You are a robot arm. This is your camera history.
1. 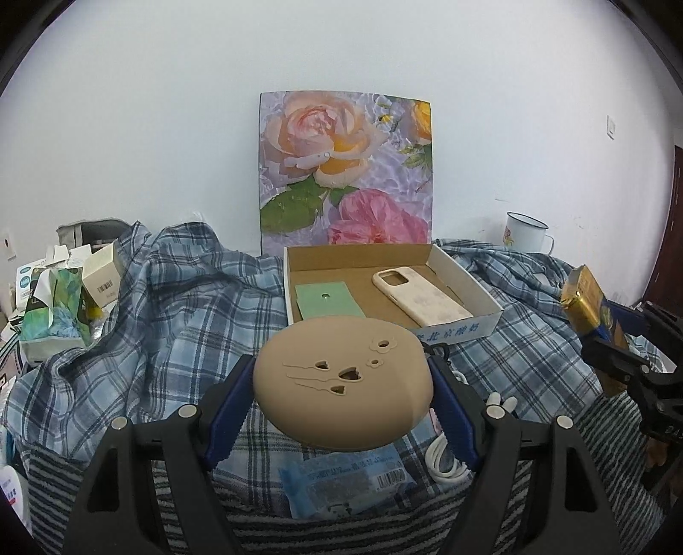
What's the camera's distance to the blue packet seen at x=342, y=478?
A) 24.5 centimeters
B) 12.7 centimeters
B)
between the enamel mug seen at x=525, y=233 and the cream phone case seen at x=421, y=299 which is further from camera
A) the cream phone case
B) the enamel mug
B)
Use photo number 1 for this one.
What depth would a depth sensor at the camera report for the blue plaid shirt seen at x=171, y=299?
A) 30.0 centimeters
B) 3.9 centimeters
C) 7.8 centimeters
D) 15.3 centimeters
A)
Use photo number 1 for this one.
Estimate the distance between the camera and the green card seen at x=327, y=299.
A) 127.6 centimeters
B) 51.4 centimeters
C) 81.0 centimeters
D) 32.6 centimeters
D)
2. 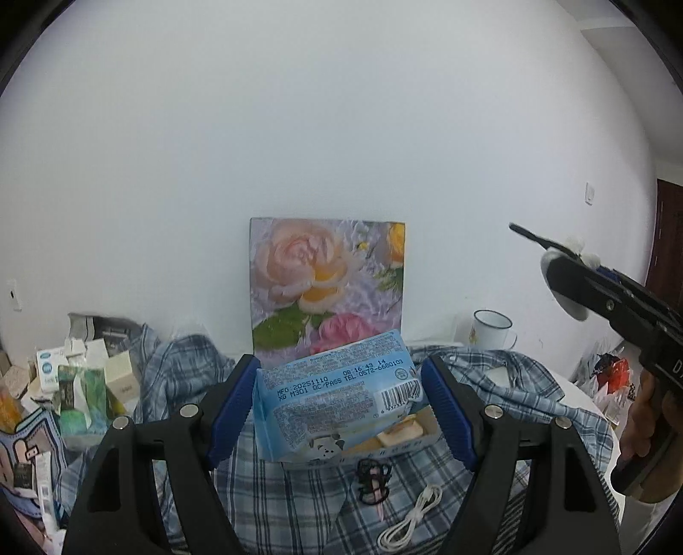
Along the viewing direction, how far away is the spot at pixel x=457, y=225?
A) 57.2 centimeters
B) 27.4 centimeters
A)
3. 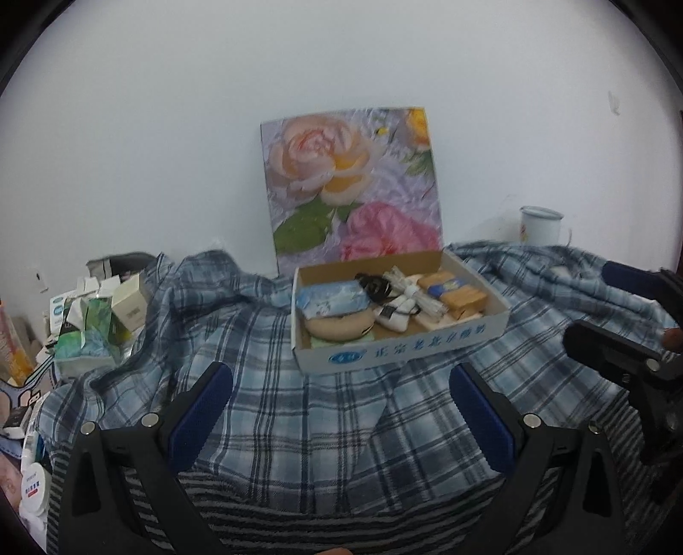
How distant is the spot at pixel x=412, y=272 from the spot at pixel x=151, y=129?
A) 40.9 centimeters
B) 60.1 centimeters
B)
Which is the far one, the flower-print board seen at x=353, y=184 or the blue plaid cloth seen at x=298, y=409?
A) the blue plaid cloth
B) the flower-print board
B)
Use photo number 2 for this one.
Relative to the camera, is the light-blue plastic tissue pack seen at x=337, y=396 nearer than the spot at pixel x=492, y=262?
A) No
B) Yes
B)
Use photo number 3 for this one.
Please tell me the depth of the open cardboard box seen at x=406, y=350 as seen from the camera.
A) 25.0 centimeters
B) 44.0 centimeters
A)
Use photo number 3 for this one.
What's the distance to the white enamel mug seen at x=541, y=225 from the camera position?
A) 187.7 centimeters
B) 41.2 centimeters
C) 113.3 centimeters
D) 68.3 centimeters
B)
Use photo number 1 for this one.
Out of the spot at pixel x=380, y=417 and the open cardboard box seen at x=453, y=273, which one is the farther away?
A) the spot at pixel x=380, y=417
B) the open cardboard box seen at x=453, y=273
B)
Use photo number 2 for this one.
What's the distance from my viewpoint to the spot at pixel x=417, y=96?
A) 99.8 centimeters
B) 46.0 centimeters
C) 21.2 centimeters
B)
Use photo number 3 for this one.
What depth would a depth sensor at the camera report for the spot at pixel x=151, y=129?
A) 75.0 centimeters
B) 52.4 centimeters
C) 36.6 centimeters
C)
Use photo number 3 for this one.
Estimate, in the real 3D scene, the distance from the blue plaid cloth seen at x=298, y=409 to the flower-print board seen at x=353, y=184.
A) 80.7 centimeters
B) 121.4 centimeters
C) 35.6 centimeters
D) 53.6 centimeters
C)
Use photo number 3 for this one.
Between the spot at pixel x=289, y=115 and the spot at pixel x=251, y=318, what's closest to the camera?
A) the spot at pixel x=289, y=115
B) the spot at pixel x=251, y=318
B)
